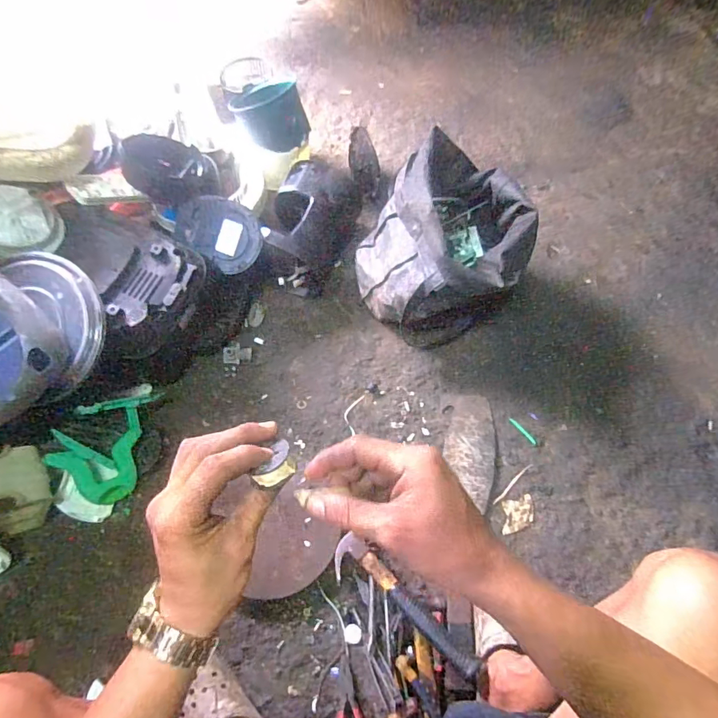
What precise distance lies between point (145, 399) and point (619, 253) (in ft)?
3.56

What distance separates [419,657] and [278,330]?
69.1 centimetres

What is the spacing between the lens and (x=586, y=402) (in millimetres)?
922

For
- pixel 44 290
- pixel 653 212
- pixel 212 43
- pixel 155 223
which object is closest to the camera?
pixel 44 290

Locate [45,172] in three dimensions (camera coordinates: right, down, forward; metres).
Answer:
(-0.553, -0.324, 0.815)

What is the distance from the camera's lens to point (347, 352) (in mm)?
991

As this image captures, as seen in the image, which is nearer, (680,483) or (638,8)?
(680,483)

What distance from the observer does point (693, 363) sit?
95.8cm

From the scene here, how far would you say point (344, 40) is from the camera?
4.969 ft

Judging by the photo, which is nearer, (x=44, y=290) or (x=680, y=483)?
(x=44, y=290)

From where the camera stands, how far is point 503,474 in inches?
34.20

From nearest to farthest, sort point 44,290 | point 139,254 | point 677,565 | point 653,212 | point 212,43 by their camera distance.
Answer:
1. point 677,565
2. point 44,290
3. point 139,254
4. point 653,212
5. point 212,43

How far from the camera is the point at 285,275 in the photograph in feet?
3.32

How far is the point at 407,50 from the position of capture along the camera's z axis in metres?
1.47

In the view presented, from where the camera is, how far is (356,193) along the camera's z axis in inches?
42.76

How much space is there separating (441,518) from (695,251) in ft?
3.83

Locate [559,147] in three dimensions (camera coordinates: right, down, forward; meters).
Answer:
(0.534, -0.559, 1.295)

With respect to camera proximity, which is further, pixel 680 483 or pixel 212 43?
pixel 212 43

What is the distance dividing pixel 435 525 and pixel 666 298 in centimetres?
102.4

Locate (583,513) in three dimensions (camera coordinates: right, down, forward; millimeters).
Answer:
(418, 290, 835)

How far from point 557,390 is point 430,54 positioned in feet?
3.64

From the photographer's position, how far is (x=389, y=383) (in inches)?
38.12

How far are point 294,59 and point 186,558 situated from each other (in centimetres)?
158.5
